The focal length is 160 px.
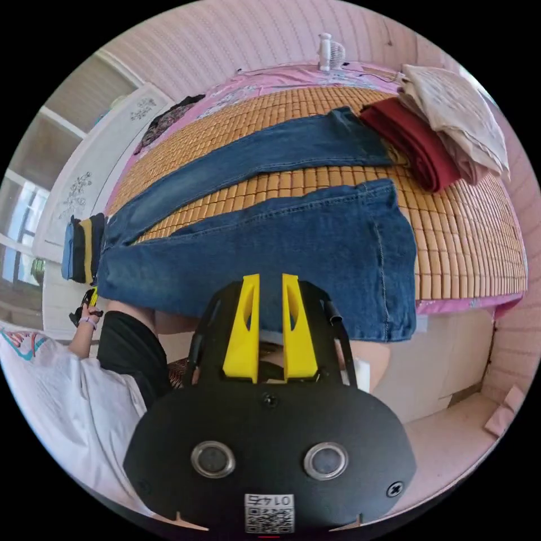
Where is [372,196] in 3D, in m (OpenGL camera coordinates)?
(0.174, 0.135, -0.220)

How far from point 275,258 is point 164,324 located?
54.1 cm

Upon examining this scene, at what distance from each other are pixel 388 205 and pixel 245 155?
0.354 metres

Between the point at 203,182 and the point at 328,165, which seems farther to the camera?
the point at 203,182

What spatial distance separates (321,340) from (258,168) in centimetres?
37.3

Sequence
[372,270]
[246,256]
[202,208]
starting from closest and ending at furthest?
[372,270], [246,256], [202,208]

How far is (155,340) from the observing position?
37.6 cm

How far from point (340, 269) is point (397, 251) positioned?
0.328 feet

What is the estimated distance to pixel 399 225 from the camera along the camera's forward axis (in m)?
0.201

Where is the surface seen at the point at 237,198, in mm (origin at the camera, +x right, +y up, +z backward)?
(-74, 171, -321)

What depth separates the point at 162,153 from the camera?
1.848 feet

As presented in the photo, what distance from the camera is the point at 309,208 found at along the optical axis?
9.79 inches

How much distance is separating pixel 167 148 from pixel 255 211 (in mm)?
800

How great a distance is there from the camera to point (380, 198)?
21.7 centimetres

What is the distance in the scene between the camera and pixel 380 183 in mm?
218

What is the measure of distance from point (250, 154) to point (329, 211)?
272 mm

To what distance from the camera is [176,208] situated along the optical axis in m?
0.388

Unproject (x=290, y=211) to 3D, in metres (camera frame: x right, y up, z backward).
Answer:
(0.033, 0.111, -0.257)

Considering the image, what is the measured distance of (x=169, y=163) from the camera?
487mm

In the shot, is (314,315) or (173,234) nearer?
(314,315)

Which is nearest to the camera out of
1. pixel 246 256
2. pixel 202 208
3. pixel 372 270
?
pixel 372 270

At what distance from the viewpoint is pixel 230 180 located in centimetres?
33.8
